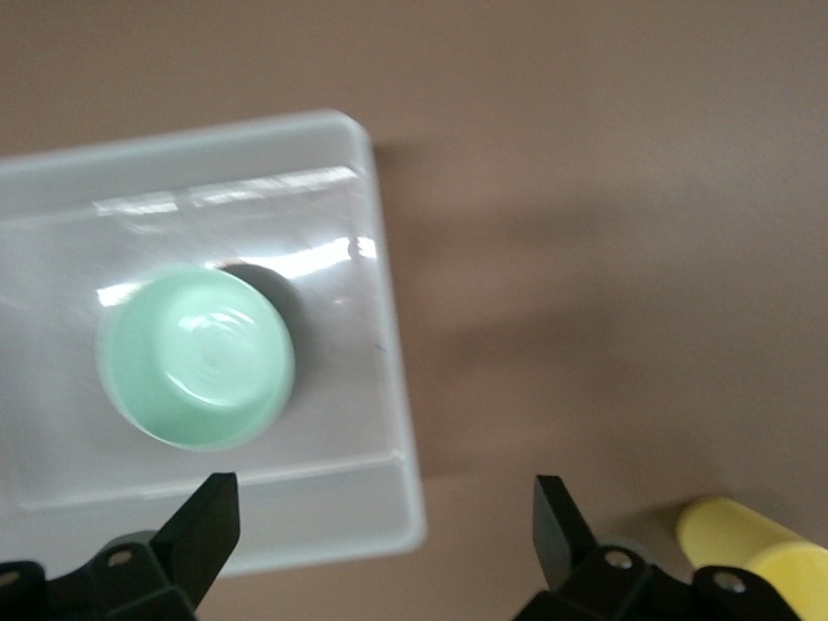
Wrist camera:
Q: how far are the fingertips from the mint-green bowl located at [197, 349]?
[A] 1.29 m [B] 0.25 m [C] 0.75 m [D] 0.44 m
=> B
